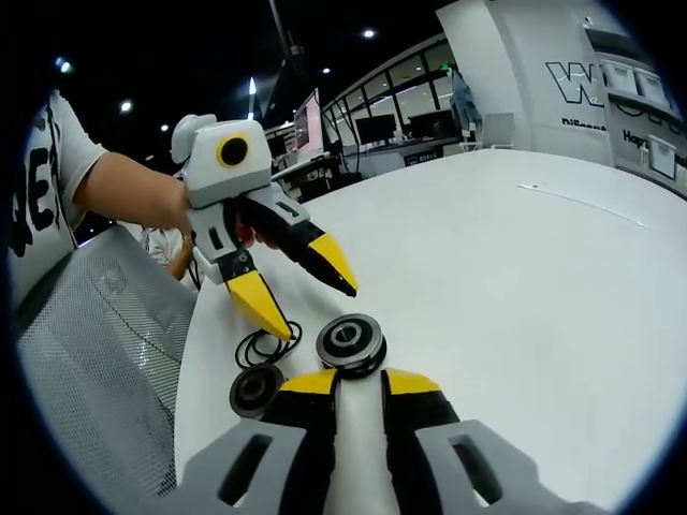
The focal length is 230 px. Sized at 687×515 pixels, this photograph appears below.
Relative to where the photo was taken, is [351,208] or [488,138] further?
[488,138]

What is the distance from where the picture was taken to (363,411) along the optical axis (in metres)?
0.10

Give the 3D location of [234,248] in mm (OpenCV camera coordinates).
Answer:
(-81, -11, 142)

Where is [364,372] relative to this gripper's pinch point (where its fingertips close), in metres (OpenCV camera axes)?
(0.003, 0.001, -0.005)

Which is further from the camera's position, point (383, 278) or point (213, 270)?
point (383, 278)

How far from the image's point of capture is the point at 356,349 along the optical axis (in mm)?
124

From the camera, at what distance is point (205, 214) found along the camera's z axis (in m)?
0.15

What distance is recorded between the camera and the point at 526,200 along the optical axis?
269 millimetres

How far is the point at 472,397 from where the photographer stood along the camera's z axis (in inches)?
3.51

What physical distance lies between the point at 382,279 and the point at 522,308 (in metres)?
0.12

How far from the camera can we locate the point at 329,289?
21.7cm

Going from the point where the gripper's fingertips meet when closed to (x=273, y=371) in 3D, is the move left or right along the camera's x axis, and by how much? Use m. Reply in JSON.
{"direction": "left", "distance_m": 0.052}

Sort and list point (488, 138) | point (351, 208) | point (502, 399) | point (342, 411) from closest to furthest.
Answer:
point (502, 399)
point (342, 411)
point (351, 208)
point (488, 138)

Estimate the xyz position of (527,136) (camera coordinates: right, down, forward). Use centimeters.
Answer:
(154.4, -112.0, 130.7)

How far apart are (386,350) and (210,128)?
0.21m

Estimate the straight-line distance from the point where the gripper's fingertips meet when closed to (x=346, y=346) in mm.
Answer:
16

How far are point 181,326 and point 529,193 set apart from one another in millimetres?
571

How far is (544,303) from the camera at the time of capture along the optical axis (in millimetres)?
117

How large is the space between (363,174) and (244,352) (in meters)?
2.60

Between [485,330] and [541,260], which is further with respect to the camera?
[541,260]

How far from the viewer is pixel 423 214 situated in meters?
0.32

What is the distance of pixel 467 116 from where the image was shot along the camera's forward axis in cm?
164.0

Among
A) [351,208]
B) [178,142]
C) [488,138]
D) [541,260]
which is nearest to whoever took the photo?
[178,142]

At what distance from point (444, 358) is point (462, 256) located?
0.12 m

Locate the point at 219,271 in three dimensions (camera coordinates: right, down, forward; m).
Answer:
(-0.088, 0.005, 0.133)

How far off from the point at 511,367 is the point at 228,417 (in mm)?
179

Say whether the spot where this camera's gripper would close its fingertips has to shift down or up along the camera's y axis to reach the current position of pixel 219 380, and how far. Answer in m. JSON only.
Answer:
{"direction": "down", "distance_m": 0.032}
